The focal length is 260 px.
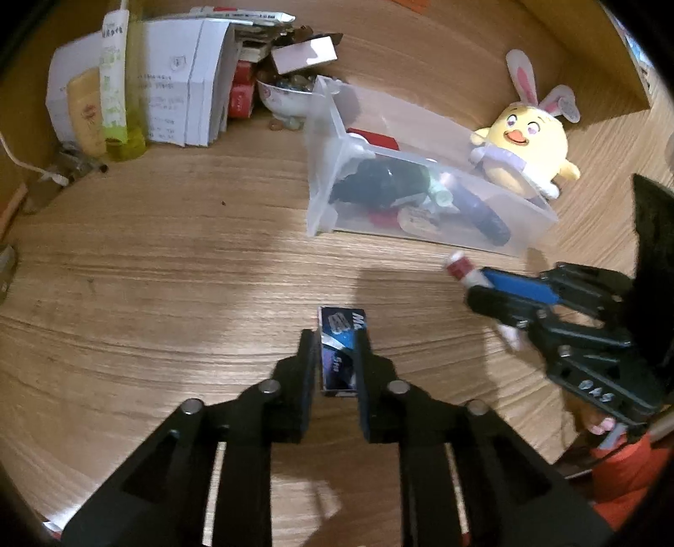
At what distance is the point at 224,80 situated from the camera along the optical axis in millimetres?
182

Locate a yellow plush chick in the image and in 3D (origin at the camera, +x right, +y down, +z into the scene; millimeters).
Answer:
(522, 143), at (292, -203, 292)

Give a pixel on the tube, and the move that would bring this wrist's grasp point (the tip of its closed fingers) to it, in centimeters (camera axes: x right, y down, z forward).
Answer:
[457,263], offset (7.3, -4.0, 1.5)

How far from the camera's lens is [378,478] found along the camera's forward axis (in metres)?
0.10

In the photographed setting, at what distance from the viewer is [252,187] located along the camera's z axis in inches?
7.77

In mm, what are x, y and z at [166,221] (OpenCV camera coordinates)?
(-122, -37, 154)

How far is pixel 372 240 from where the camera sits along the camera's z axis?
0.20m

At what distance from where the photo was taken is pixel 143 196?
6.32 inches

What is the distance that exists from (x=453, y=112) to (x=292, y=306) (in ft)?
1.45

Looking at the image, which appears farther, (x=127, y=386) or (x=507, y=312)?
(x=507, y=312)

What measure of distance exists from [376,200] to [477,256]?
13.5 centimetres

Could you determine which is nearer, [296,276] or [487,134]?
[296,276]

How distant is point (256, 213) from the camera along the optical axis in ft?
0.59

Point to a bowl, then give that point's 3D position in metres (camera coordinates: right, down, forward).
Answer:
(287, 99), at (-0.057, -0.196, 0.242)

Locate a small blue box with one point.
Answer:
(342,322)

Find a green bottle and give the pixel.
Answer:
(114,84)

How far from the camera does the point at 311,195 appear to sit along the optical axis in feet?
0.65

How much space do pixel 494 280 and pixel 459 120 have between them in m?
0.39

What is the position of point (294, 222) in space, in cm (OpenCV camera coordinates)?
(-3.2, -3.7, 18.7)

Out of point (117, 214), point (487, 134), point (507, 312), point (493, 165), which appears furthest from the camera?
point (487, 134)

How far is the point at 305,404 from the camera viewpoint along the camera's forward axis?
2.90 inches

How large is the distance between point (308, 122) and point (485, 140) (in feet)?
0.80
